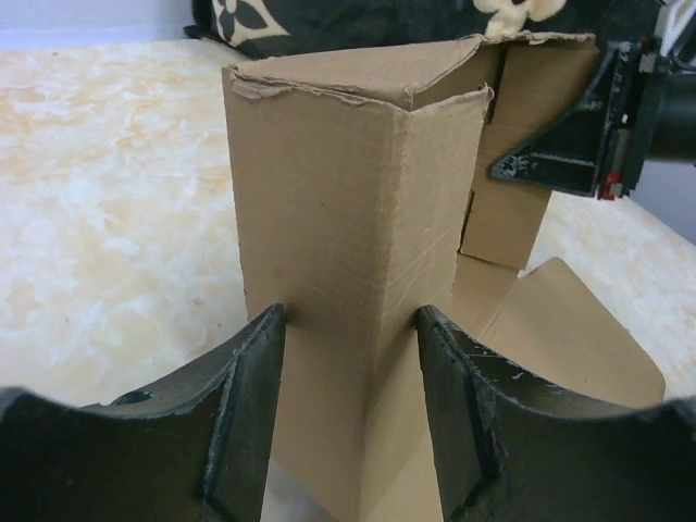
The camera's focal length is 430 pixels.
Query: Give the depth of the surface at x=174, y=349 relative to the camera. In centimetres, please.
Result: Its depth is about 28.4 cm.
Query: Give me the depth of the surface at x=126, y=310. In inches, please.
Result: Maybe 11.5 in.
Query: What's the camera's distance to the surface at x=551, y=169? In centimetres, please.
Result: Around 31.4 cm.
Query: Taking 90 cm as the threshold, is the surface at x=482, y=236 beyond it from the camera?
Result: no
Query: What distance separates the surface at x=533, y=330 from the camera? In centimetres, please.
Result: Around 35.8 cm.
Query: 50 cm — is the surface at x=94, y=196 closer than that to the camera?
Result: yes
